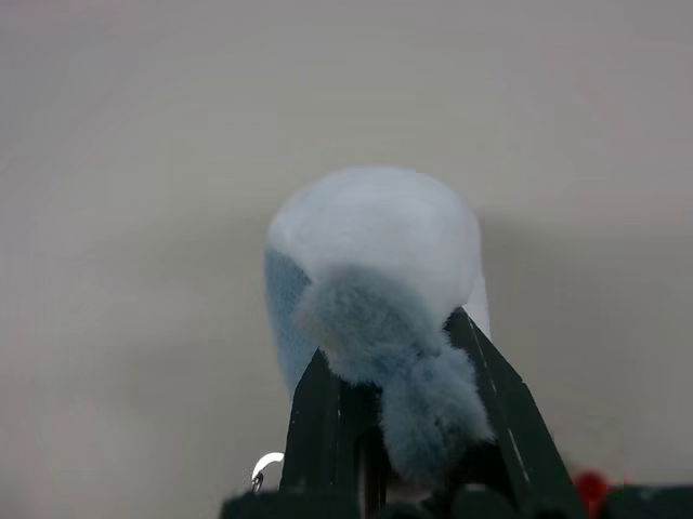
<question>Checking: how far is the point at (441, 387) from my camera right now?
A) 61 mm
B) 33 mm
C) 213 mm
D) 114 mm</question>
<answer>A</answer>
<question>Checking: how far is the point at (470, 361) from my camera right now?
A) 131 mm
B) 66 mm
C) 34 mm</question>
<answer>B</answer>
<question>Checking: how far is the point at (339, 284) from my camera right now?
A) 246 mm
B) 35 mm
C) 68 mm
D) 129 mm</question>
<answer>C</answer>
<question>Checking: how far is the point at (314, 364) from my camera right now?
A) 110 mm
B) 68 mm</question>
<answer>B</answer>
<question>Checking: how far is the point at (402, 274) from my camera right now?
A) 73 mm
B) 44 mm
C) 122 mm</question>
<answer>A</answer>
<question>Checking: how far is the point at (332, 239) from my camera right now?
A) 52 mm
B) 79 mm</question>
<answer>B</answer>
